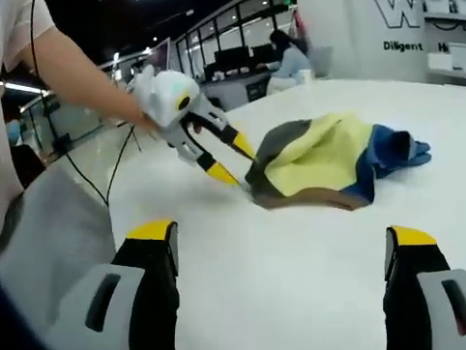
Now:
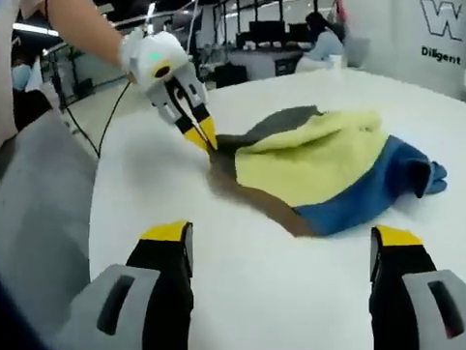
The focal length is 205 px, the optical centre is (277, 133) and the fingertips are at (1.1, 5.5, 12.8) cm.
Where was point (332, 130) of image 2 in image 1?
[328, 128]
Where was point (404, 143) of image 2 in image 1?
[387, 128]
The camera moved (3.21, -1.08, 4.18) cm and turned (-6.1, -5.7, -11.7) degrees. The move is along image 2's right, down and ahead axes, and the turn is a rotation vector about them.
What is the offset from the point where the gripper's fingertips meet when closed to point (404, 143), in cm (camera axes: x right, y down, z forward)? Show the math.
Match in image 1: (387, 128)
Lens distortion: too large to triangulate
Depth: about 24.3 cm
Right of the camera: about 17.5 cm
Down from the camera: about 1.4 cm
From the fingertips = (right, down, depth) - fingertips = (17.5, 1.4, 24.3) - (1.1, 5.5, 12.8) = (16.4, -4.1, 11.5) cm
If I closed now, would that point be between the fingertips? no
